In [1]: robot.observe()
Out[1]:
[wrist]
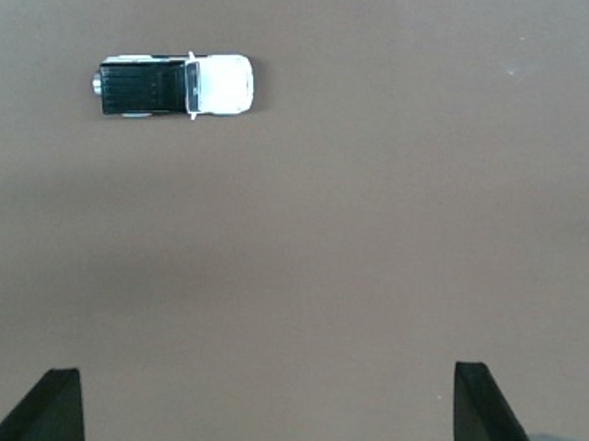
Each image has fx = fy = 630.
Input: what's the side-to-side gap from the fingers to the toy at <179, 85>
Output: 0.100 metres to the left
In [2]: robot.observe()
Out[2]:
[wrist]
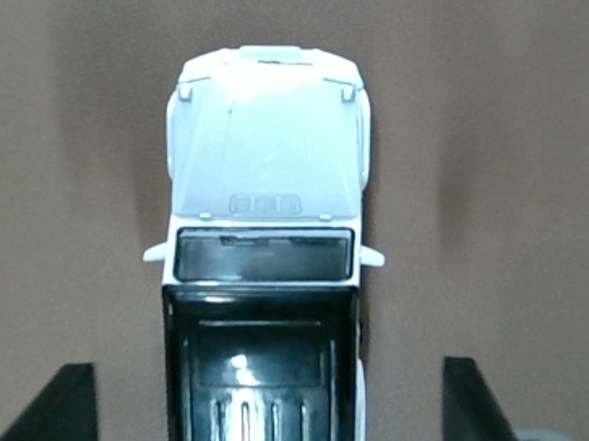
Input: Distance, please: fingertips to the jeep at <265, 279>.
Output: About 0.041 metres
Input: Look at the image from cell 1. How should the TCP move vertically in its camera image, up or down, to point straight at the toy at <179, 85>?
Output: Up
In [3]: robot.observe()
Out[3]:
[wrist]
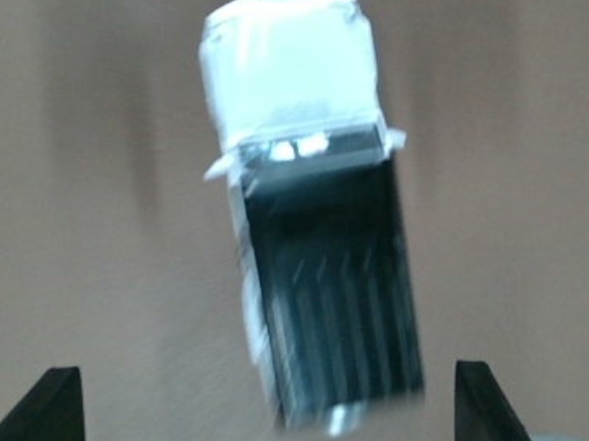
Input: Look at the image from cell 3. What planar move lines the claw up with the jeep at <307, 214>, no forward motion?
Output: 0.009 metres to the right and 0.048 metres up
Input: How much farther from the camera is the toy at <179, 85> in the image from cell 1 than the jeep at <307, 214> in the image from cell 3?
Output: 0.381 metres
